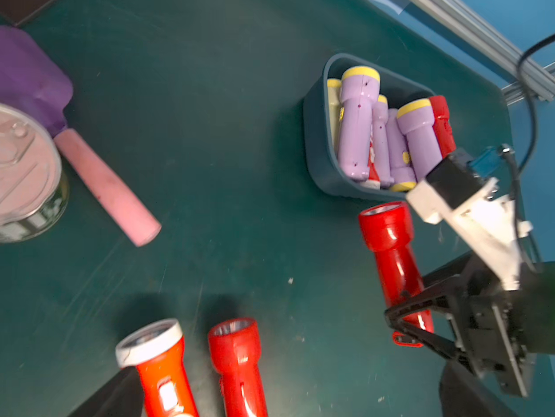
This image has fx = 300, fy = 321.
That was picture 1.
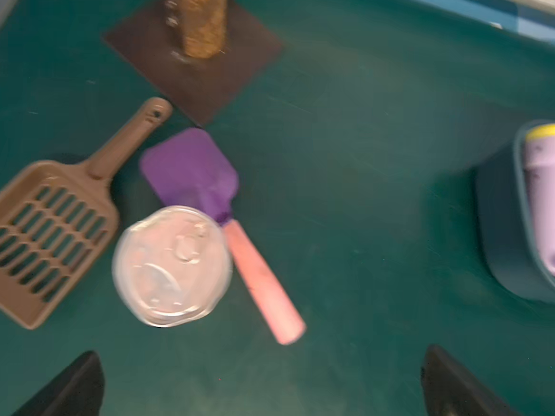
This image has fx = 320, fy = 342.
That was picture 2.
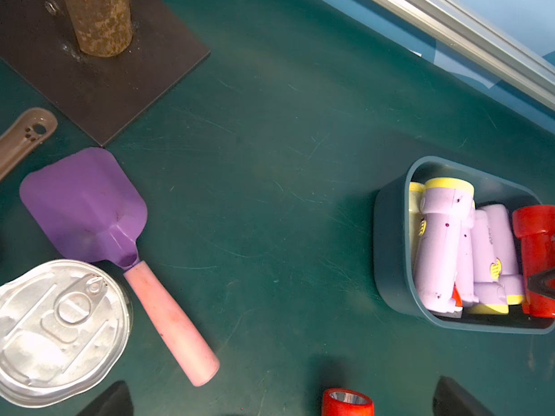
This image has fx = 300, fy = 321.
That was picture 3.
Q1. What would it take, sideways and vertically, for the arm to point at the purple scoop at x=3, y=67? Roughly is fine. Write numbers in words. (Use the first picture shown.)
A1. Left: twenty-two centimetres; up: seven centimetres.

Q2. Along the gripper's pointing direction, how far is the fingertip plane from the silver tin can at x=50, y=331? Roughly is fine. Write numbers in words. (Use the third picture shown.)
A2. Six centimetres.

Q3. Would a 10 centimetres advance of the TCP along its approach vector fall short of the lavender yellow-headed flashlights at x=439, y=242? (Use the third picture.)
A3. Yes.

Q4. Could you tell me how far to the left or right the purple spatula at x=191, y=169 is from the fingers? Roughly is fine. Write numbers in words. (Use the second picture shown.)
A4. Left: six centimetres.

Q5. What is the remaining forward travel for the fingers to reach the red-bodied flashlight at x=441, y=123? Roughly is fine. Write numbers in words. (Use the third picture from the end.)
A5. Thirty-five centimetres.

